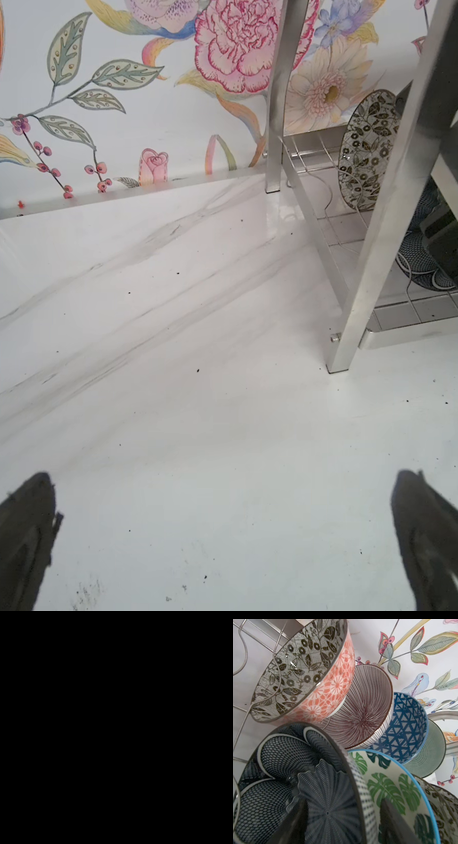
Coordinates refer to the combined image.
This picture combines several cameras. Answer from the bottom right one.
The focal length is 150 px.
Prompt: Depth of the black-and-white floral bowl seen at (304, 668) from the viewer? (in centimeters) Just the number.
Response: 18.8

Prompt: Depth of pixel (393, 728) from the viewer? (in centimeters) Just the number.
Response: 27.1

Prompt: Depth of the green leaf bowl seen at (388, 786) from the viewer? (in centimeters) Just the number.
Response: 16.2

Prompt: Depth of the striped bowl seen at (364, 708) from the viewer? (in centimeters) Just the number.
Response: 22.3

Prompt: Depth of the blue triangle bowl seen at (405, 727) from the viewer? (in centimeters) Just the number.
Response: 25.8

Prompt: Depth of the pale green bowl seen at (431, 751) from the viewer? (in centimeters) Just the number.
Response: 25.5

